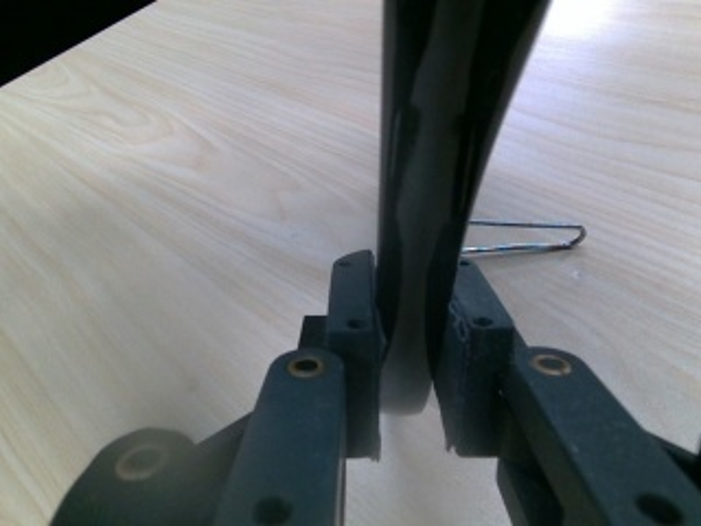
Of the point at 594,36 and the point at 634,93, which is a longer way from the camera? Answer in a sentence.
The more distant is the point at 594,36.
distance from camera to the point at 42,419, in centimetres? Tell me briefly.
About 19.9 cm.
what is distance of the point at 36,246 to the camera
(Unit: centimetres) Answer in a sentence.
It's 27.4 cm away.
Am I right that the point at 469,310 is closer to the camera than the point at 161,408, or not?
yes
Is the point at 594,299 less than 40 cm away from where the picture was taken?
yes
Please give distance of the point at 594,299 from the point at 161,408. (Unit: centimetres) Tell me briefly.
Somewhere around 17.6 cm.
